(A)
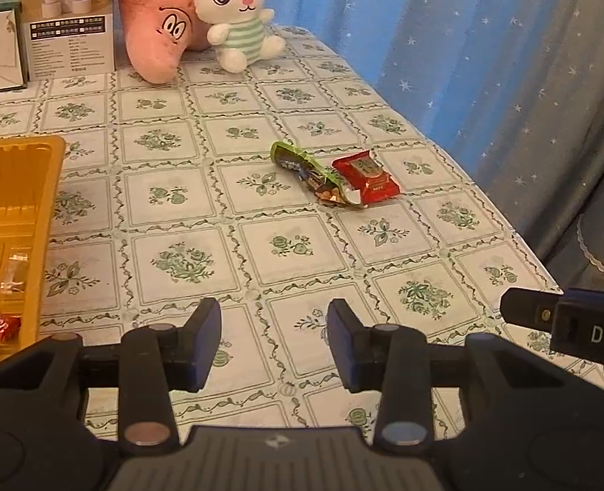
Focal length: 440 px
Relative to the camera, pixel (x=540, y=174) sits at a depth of 116 centimetres.
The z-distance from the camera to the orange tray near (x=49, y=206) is 30 centimetres.
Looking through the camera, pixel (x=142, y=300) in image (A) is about 34 centimetres away.
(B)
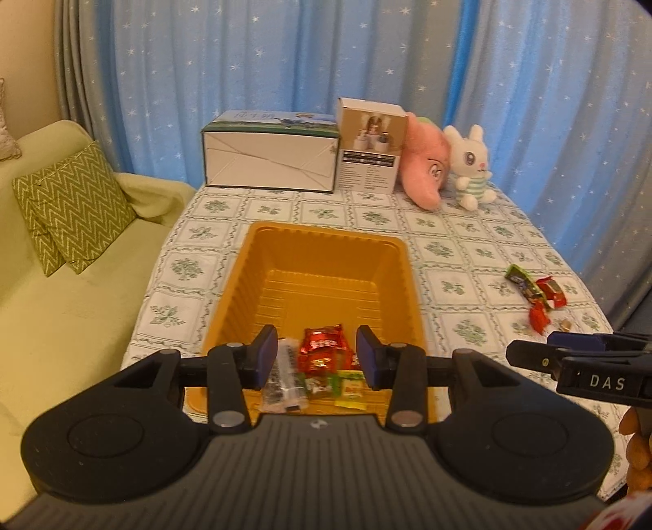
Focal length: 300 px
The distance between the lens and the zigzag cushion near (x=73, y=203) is 79 centimetres.
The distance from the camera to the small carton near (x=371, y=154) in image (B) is 60 centimetres.
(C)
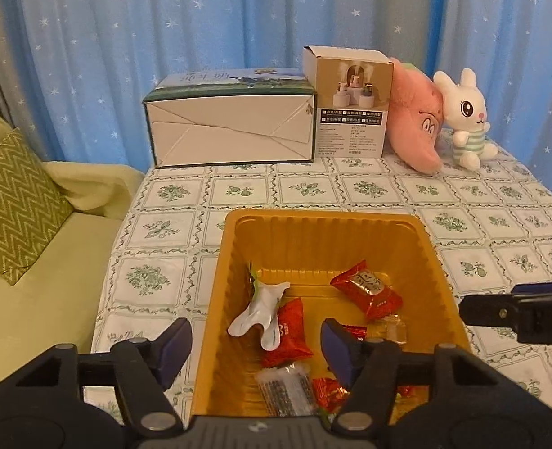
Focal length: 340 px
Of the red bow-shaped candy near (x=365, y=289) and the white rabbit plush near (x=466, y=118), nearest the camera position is the red bow-shaped candy.
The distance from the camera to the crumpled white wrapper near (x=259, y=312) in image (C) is 28 centimetres.
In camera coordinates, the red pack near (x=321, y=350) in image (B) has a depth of 33 centimetres.
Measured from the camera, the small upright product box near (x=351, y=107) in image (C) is 54 centimetres away.
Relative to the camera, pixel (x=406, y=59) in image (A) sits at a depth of 93 centimetres.
